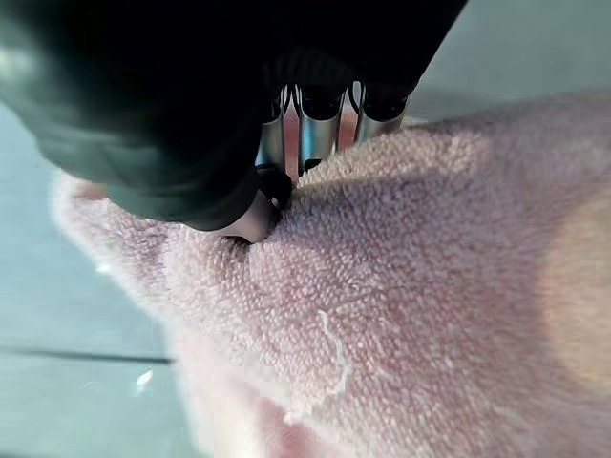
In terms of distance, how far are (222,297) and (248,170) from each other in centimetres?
3.8

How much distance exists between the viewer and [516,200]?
0.119m

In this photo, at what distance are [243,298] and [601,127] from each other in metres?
0.148

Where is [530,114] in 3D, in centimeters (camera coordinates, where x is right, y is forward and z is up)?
(9.7, 12.2, 5.2)

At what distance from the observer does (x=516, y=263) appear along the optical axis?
117 millimetres

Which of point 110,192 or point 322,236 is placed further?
point 322,236

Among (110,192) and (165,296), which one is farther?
(165,296)

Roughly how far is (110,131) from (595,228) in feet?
0.520

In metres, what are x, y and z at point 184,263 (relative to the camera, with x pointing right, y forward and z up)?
(-0.033, 0.094, -0.006)

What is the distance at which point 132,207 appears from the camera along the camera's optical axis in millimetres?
71

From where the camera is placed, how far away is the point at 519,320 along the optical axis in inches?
4.43

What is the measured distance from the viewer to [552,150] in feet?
0.390

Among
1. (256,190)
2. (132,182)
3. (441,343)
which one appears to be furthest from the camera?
(441,343)

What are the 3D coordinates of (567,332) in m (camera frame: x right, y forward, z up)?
(0.101, 0.110, -0.033)

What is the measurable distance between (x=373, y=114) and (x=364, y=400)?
9.6cm

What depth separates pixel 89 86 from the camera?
0.045 meters

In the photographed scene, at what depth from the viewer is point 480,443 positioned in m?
0.105

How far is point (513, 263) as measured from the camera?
117mm

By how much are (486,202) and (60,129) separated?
0.436ft

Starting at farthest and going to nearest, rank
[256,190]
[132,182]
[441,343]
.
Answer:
[441,343] > [256,190] > [132,182]

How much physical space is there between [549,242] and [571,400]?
5.6cm

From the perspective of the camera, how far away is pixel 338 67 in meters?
0.074

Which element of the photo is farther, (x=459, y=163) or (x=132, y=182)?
(x=459, y=163)
